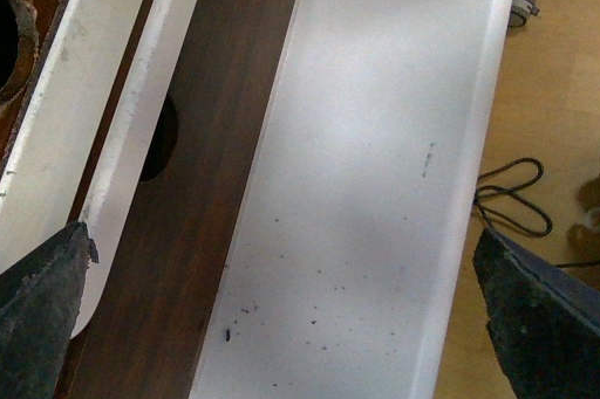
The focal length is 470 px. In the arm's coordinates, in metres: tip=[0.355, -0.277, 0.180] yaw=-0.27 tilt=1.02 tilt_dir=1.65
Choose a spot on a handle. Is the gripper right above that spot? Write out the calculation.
Handle: at (79, 101)
Spot straight below the gripper: (408, 307)
Error right in the picture ≈ -0.068 m
Error up in the picture ≈ 0.052 m
Picture right, in the arm's axes = (cos(yaw), sin(yaw)) = (cos(-0.27), sin(-0.27)) = (0.964, -0.267)
Picture up, in the arm's axes = (-sin(yaw), cos(yaw)) = (0.267, 0.964)
Move = error right × picture right + error up × picture up = -0.068 × (0.964, -0.267) + 0.052 × (0.267, 0.964) = (-0.052, 0.068) m
Target = tip + move = (0.355, -0.277) + (-0.052, 0.068) = (0.303, -0.209) m
Length of the move = √((-0.052)² + 0.068²) = 0.086 m
Lined up (within 0.02 m)? 0.086 ≥ 0.02, so no
